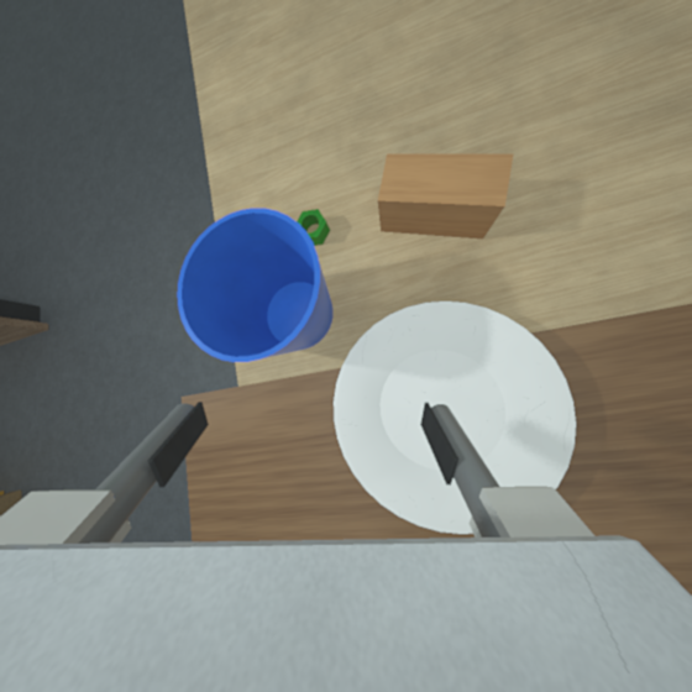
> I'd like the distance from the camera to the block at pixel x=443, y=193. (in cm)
15.9 centimetres.
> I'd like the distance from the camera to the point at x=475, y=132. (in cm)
19.8 centimetres.
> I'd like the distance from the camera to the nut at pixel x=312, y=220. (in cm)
21.3 centimetres.
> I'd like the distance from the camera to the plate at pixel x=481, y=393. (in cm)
17.3 centimetres.
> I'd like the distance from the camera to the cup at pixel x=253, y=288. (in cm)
19.4 centimetres.
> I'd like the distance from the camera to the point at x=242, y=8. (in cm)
26.5 centimetres.
